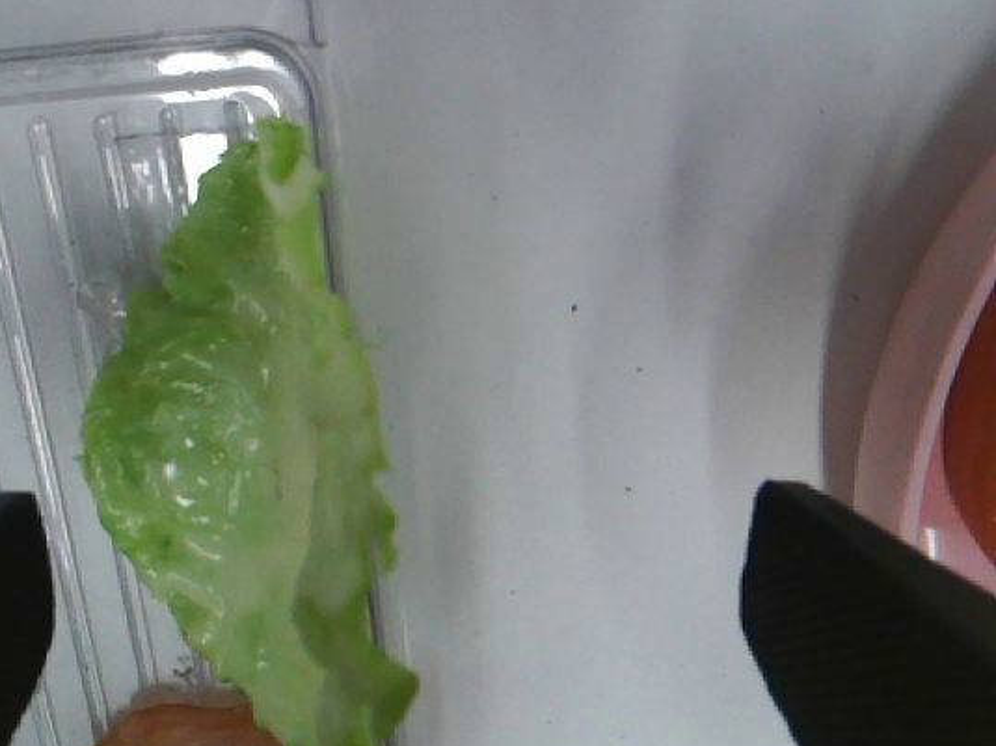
Query: The green lettuce leaf: left or right of the hand?
Result: left
Query: fingertips to the green lettuce leaf, forward component along the approach axis only? Use cm. Leave out the unit.
Result: 3.7
